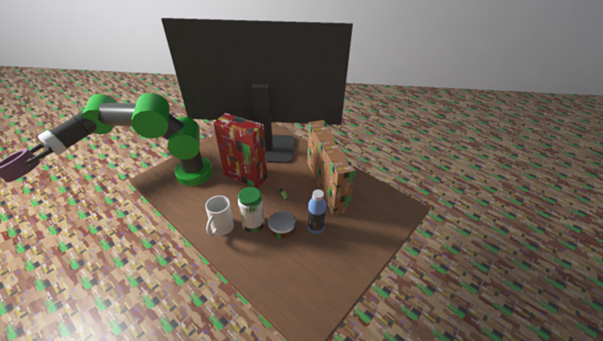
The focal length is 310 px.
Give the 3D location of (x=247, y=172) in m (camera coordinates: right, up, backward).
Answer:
(-0.183, -0.008, -1.057)

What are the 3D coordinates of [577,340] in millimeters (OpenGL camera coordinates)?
(1344, -828, -1530)

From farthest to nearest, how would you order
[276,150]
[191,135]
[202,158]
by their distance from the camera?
[276,150]
[202,158]
[191,135]

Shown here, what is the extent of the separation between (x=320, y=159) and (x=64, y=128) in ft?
2.647

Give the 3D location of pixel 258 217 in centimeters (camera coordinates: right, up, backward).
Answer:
(-12.3, -13.4, -90.3)

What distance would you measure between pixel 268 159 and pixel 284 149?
3.34 inches

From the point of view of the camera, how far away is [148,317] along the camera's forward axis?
5.211 feet

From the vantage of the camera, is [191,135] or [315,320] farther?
[191,135]

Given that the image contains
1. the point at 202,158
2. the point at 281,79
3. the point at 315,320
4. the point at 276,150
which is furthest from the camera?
the point at 276,150

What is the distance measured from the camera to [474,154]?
2592 millimetres

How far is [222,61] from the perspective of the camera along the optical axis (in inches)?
39.77

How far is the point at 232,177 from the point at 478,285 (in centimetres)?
150.2

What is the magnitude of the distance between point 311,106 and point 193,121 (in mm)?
400

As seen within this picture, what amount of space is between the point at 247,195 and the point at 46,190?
2.147 meters

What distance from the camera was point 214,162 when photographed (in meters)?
1.182

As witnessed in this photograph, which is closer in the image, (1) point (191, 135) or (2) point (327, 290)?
(2) point (327, 290)

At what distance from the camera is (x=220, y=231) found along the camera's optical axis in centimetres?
92.4

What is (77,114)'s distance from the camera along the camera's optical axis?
1.015m

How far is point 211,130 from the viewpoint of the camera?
2.801 meters

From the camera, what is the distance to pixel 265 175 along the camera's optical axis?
110.4cm

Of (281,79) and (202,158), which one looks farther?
(202,158)

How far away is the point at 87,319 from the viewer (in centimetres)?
157.7

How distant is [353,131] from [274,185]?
184.9 cm
